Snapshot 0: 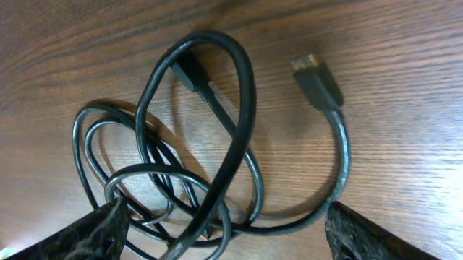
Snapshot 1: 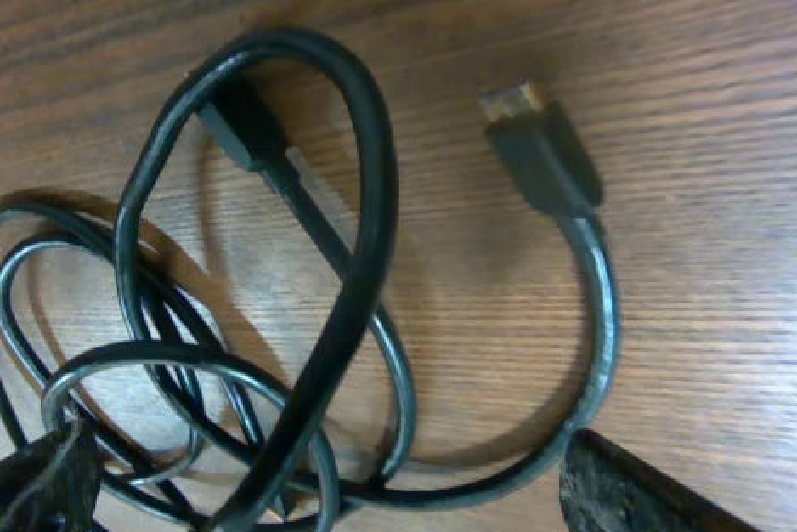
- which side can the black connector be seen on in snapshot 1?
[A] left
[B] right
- [B] right
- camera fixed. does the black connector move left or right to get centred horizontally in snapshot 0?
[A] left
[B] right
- [A] left
